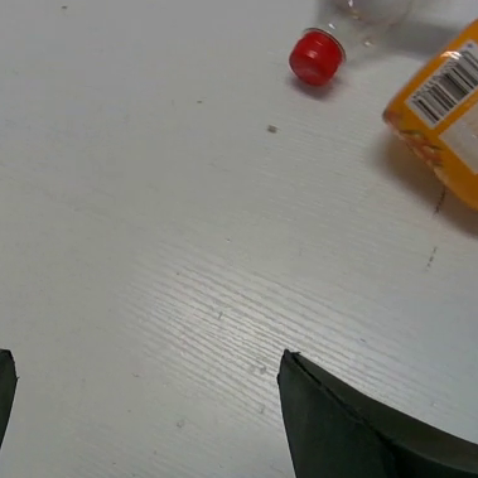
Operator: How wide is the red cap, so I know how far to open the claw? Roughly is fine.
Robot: 30 mm
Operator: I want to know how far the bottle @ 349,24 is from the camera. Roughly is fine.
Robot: 322 mm
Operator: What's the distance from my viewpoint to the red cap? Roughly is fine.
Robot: 299 mm
